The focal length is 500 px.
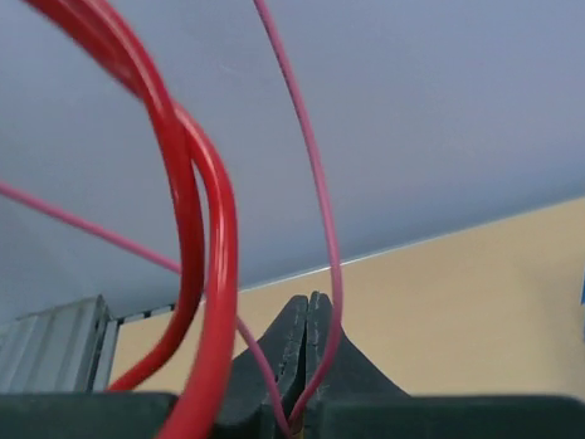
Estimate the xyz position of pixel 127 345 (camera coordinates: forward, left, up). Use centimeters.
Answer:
(48.3, 15.8, -12.1)

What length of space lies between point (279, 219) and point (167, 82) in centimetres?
17.7

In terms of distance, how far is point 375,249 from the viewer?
575 millimetres

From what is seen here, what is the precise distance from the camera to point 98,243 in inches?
20.74

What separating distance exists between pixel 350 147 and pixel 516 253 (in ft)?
0.649

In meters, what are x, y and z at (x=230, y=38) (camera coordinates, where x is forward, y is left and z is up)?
(0.455, 0.054, 0.161)

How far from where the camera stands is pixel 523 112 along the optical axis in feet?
1.744

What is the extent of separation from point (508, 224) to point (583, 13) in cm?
22.7

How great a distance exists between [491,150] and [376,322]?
0.819 feet

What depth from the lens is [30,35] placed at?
43.1 cm

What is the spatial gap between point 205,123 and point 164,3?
0.353ft

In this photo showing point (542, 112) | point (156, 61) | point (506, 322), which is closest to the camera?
point (506, 322)

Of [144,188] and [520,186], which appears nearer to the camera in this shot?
[144,188]

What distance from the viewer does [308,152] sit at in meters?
0.508

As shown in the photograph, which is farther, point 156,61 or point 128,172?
point 128,172

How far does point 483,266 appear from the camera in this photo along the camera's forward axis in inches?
18.44

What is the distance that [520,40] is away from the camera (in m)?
0.496

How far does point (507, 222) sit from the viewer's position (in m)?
0.526

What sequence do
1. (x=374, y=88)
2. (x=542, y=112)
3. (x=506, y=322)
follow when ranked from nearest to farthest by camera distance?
(x=506, y=322) < (x=374, y=88) < (x=542, y=112)

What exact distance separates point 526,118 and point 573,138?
0.238 ft

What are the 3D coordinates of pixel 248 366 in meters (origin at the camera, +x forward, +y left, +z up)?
(0.091, 0.008, -0.027)

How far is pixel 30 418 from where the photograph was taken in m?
0.034
